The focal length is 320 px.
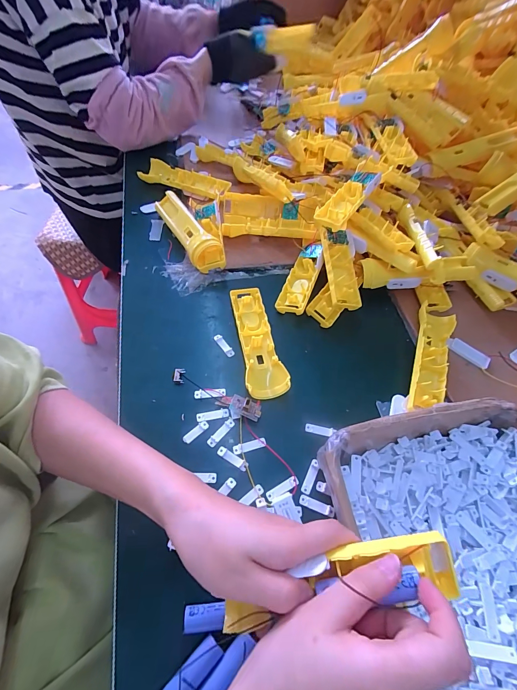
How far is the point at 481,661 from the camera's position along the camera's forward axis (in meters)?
0.239

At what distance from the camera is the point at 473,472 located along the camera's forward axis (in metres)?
0.309

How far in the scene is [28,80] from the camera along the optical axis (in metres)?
0.554

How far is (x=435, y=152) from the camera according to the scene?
23.12 inches

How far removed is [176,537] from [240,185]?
57.7cm

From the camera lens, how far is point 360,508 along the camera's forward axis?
0.281 m

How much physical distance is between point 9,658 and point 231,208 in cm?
58.7

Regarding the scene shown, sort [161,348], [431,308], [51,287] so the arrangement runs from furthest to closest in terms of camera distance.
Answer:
[51,287], [431,308], [161,348]

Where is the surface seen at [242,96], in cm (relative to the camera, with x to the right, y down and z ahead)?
(-4.1, -64.6, 81.9)

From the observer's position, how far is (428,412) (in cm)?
30.4

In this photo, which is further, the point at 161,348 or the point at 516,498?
the point at 161,348

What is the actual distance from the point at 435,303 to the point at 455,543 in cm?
31.2

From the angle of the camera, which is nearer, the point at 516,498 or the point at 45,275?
the point at 516,498

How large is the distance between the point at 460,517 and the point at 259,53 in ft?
2.758

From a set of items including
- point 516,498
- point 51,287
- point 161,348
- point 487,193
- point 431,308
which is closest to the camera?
point 516,498

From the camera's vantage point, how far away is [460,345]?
0.440 metres

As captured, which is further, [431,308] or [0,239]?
[0,239]

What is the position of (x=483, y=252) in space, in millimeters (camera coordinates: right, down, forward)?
(345, -141, 482)

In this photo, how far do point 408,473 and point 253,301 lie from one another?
0.276 meters

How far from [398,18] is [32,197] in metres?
1.791

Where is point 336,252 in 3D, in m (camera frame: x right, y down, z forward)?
(0.112, -0.133, 0.454)

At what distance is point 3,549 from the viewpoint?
0.241 meters

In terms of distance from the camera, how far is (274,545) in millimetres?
202
